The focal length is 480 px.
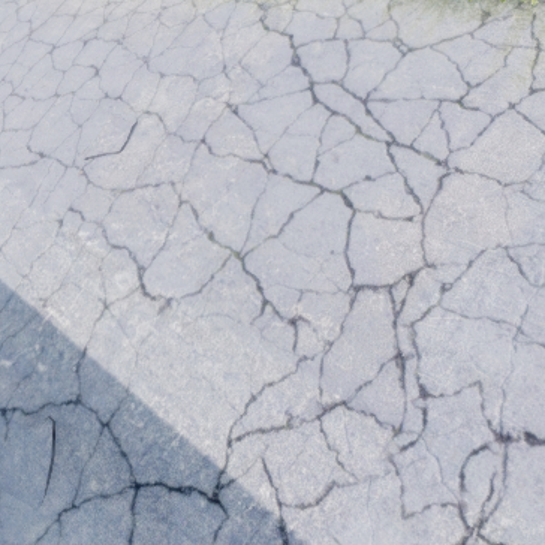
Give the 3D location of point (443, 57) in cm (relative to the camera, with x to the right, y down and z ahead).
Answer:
(162, -209, 487)

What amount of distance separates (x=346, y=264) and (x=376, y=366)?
0.89 metres

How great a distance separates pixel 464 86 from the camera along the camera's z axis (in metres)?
4.68

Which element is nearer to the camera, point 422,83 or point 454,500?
point 454,500

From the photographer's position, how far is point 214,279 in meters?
4.48

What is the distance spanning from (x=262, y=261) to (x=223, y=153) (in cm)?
142

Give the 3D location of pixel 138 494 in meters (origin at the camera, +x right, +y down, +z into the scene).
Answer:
(-1.10, 1.80, 3.83)

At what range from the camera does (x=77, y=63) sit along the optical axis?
21.4 feet

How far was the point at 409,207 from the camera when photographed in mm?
4307

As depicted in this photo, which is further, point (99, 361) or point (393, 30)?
point (393, 30)

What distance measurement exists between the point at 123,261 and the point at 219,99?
2.19 m

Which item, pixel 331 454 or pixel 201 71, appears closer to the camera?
pixel 331 454

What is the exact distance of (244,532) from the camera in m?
3.56

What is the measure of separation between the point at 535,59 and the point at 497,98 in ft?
1.65

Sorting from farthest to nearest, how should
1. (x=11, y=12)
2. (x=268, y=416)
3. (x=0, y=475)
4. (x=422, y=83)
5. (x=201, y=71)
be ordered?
(x=11, y=12) > (x=201, y=71) > (x=422, y=83) > (x=0, y=475) > (x=268, y=416)

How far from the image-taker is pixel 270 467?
3697 millimetres

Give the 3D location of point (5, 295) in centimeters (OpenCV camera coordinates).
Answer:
(-304, 27, 506)

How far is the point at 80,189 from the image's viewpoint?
17.9 ft

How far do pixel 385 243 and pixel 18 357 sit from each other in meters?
3.77

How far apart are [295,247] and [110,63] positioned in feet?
13.5

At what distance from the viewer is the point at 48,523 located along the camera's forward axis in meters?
3.90

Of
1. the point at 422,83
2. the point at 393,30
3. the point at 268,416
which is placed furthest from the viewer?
the point at 393,30

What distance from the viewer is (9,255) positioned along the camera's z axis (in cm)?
531
